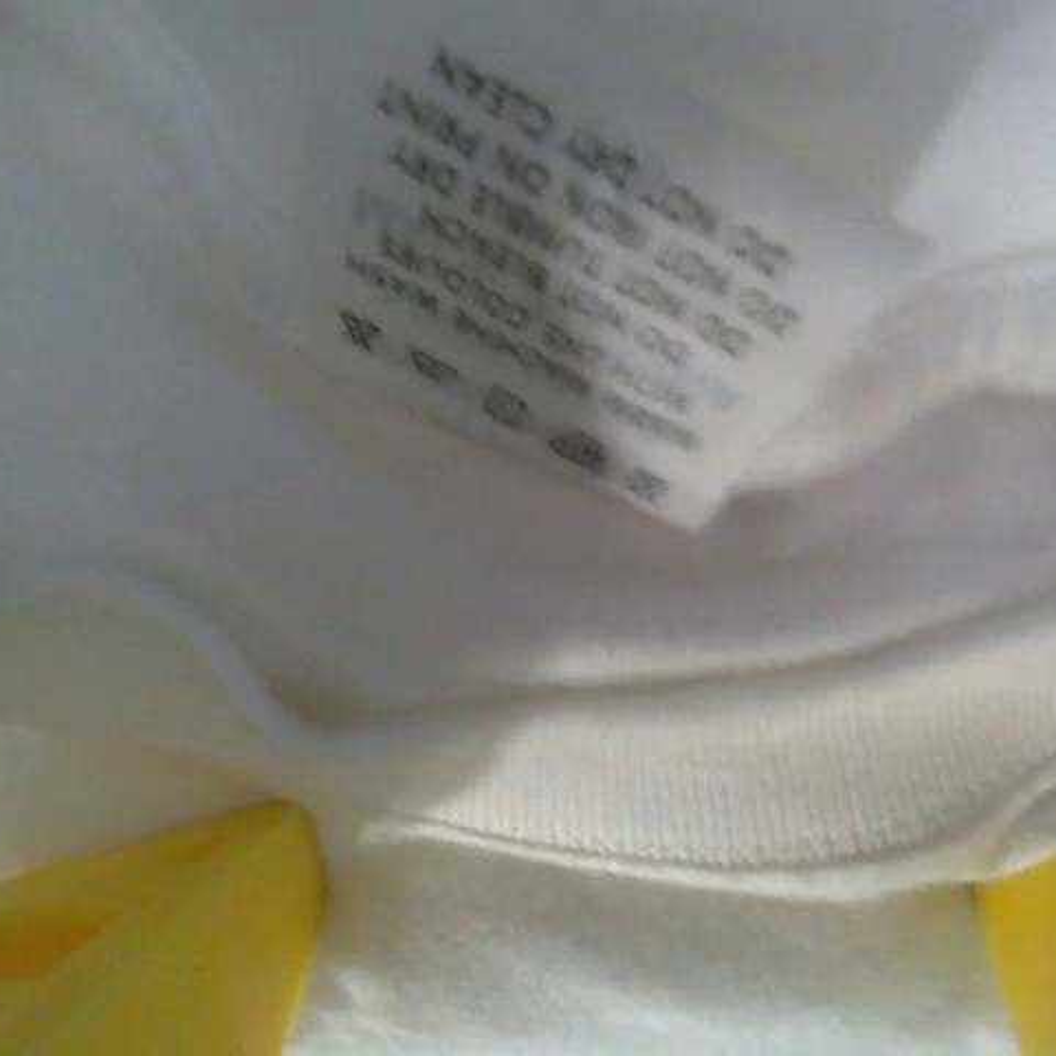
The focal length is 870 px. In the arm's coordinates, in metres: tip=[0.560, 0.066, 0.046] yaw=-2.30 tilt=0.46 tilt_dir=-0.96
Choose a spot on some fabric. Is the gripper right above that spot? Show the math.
Fabric: pixel (617, 764)
Spot straight below the gripper: (649, 848)
Error right in the image ≈ -0.004 m
Error up in the image ≈ 0.011 m
Image right, in the arm's axes = (cos(yaw), sin(yaw)) = (cos(-2.30), sin(-2.30)) = (-0.666, -0.746)
Image up, in the arm's axes = (-sin(yaw), cos(yaw)) = (0.746, -0.666)
Move = error right × image right + error up × image up = -0.004 × (-0.666, -0.746) + 0.011 × (0.746, -0.666) = (0.011, -0.004) m
Goal = tip + move = (0.560, 0.066) + (0.011, -0.004) = (0.571, 0.062) m
Distance to move = √(0.011² + (-0.004)²) = 0.012 m
Lined up (within 0.02 m)? 0.012 < 0.02, so yes
